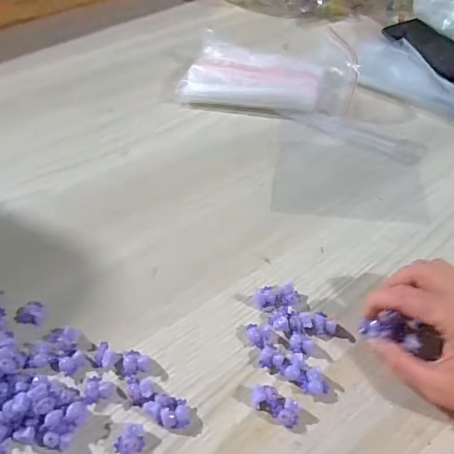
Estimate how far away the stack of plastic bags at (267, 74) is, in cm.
53.1
